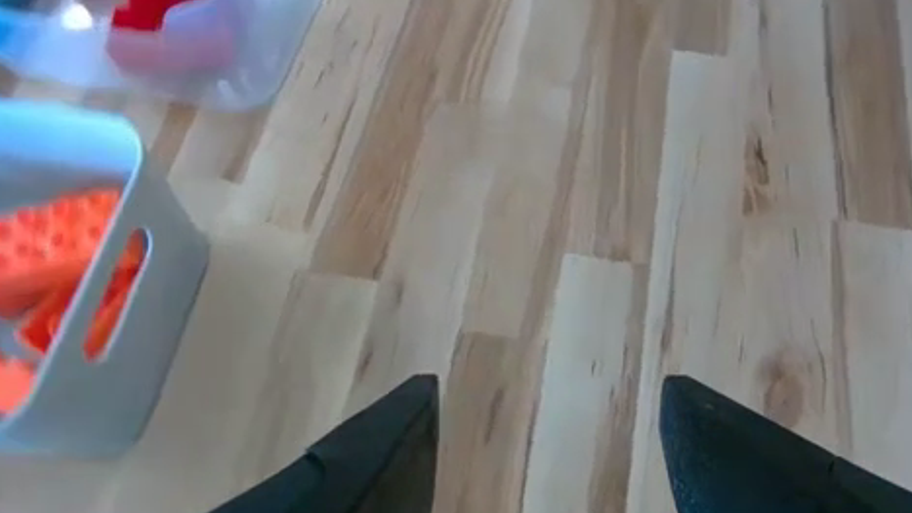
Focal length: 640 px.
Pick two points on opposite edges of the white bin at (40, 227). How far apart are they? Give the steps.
Physical size ~ 14.4 cm
Edge pixels: (40, 104), (40, 451)
Apparent size = 451 - 104 = 347 px
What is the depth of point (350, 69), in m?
0.373
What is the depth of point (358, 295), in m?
0.314
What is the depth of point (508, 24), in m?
0.383
